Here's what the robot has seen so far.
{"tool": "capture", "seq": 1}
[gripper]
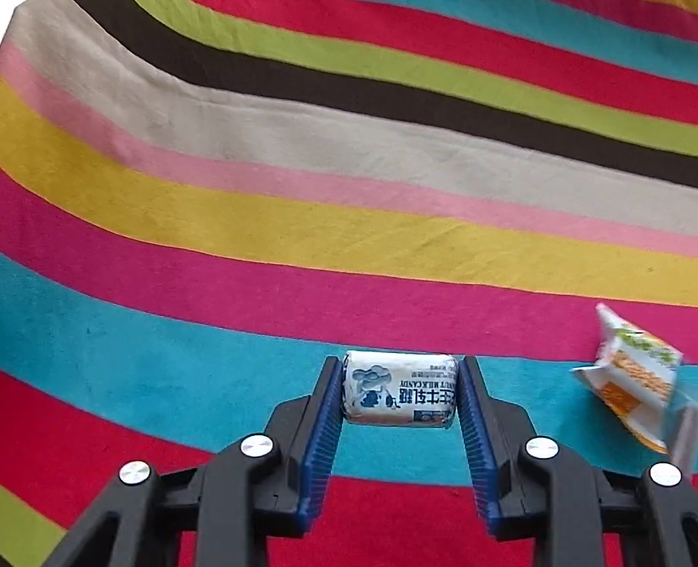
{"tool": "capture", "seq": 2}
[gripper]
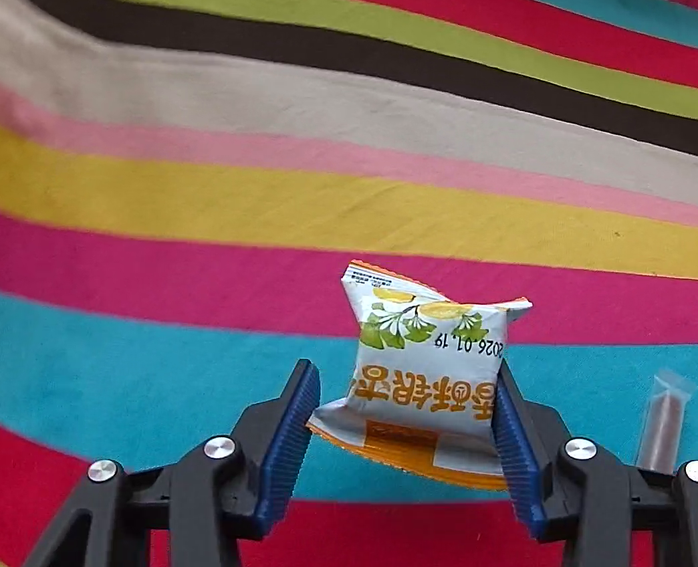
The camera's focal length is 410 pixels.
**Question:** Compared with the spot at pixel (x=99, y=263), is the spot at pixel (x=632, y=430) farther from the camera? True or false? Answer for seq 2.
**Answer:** false

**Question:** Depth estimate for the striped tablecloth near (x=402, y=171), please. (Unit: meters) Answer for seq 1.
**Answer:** 0.265

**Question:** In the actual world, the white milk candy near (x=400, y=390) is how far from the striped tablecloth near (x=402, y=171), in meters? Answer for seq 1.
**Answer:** 0.187

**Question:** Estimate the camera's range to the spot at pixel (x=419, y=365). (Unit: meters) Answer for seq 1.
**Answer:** 0.113

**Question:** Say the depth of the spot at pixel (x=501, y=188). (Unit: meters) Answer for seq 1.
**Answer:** 0.258

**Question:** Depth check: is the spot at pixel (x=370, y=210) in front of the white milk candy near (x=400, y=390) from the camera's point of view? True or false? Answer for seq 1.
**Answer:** false

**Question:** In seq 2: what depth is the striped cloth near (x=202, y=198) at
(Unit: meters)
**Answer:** 0.196

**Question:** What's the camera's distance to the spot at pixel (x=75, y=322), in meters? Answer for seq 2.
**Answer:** 0.162

